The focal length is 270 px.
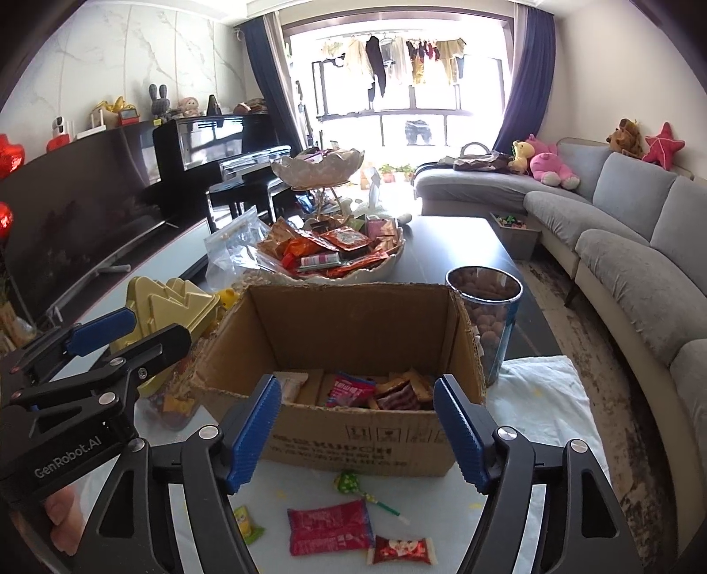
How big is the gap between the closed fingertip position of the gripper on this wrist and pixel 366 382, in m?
0.18

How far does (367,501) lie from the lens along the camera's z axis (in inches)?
8.92

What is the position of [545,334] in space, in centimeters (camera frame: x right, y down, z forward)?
(33.5, 5.3, 40.0)

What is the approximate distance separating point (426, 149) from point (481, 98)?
3.979 ft

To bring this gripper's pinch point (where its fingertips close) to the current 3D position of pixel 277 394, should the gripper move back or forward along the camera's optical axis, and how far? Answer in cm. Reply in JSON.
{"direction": "back", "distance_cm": 1.8}

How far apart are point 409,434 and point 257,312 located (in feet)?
0.75

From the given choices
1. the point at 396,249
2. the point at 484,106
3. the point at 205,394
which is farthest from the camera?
the point at 484,106

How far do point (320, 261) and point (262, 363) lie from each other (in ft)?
0.66

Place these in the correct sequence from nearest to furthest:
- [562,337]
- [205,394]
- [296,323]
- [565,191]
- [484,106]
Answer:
1. [205,394]
2. [296,323]
3. [562,337]
4. [565,191]
5. [484,106]

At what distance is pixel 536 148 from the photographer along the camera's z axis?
1702 millimetres

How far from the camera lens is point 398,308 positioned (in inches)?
11.29

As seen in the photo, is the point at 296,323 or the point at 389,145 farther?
the point at 389,145

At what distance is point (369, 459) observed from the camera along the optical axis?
0.21m

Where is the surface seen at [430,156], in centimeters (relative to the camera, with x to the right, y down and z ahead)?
(107.9, -219.4, 352.3)

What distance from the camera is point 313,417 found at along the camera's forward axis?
0.566 ft

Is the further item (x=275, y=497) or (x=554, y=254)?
(x=554, y=254)

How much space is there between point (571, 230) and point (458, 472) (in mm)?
1219

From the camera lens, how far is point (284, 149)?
2093mm

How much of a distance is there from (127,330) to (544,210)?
1.65m

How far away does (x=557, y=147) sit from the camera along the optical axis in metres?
1.68

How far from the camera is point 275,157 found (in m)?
1.95

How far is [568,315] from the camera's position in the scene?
3.243ft

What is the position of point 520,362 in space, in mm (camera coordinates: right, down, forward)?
(247, 89, 354)

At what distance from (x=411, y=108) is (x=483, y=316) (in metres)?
4.14

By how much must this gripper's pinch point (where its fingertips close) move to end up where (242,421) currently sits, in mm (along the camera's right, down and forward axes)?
(-41, 4, -46)

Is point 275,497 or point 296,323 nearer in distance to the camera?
point 275,497

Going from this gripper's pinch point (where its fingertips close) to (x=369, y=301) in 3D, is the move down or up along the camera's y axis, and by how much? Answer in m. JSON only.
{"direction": "up", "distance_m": 0.039}
